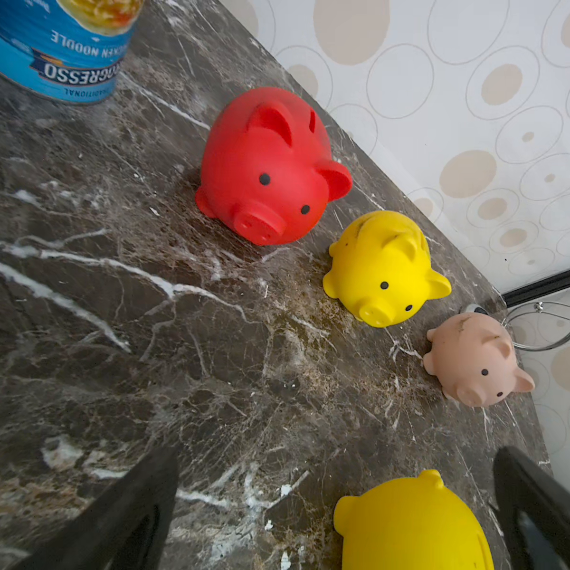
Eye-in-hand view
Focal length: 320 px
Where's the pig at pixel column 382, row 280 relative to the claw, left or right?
Easy: right.

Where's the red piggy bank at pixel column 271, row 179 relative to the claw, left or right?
Easy: left.

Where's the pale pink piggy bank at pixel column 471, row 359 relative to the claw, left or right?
Easy: right.

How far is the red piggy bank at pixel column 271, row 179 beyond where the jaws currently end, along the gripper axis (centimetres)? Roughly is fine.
Approx. 16 centimetres.

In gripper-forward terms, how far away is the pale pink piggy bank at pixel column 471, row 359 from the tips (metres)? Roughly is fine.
Looks like 0.24 metres.

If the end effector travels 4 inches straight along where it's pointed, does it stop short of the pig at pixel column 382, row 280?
Yes

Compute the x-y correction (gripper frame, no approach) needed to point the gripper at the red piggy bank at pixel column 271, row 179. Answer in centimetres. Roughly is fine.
The gripper should go 4 centimetres left and 5 centimetres up.

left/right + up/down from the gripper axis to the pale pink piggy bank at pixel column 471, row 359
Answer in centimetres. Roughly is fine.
Move 17 centimetres right and 16 centimetres down.

